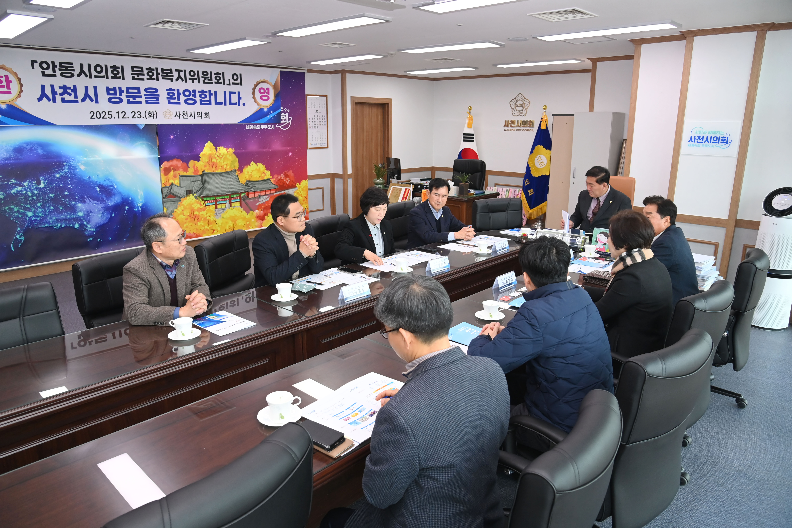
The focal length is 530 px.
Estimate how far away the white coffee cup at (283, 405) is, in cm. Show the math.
Endpoints: (266, 400), (301, 400)
Real span: about 12.2 cm
Span in pixels = 301 - 266 = 35 px
Depth = focal length * real span / span in pixels = 530 * 12.2 / 35 = 184.7 cm
